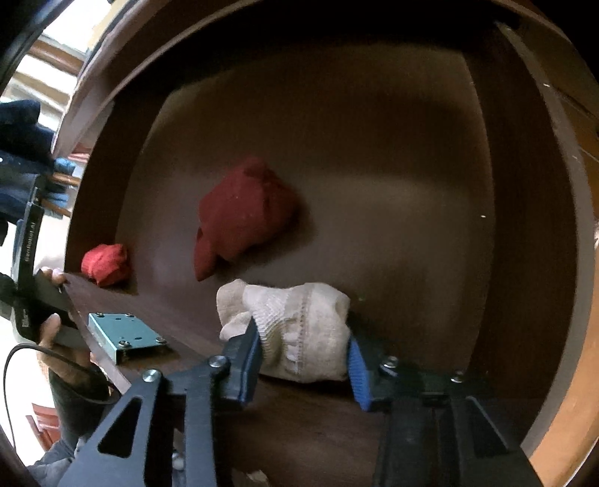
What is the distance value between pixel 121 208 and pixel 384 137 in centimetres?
32.8

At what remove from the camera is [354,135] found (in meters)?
0.139

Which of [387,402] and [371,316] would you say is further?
[371,316]

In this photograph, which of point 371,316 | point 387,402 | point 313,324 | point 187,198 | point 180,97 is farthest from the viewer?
point 180,97

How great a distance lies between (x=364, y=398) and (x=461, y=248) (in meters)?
0.098

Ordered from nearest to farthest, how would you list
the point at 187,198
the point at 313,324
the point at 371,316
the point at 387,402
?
the point at 387,402 → the point at 313,324 → the point at 371,316 → the point at 187,198

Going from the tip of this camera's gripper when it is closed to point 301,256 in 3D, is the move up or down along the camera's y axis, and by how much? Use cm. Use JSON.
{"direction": "up", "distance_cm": 3.7}

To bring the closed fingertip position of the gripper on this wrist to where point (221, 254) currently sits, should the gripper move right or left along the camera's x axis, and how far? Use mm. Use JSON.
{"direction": "left", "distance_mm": 53}

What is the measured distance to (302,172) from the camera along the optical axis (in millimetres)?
149

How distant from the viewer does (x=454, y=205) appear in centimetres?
11.2

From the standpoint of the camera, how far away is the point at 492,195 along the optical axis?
0.103m

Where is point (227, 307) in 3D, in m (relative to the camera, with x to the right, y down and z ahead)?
(-0.041, 0.028, 0.121)

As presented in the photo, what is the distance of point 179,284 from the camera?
181 mm

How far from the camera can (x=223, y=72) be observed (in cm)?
20.7

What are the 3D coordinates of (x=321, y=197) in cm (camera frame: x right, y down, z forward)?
(1.2, -3.8, 14.3)

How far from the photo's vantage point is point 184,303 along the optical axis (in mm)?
177

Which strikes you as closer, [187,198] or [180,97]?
[187,198]

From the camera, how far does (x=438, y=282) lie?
0.112m

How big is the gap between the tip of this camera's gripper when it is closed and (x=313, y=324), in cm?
3.4

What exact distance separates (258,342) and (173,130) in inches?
10.64

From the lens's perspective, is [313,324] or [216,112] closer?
[313,324]

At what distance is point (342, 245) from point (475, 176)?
0.327 ft

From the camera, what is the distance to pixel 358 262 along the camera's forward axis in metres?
0.130

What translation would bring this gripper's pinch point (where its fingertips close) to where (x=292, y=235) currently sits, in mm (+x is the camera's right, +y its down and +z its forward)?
(-7, -51, 17)

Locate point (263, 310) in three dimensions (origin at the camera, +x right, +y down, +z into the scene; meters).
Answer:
(-0.017, 0.024, 0.101)

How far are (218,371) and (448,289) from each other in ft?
0.394

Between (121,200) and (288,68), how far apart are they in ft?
0.898
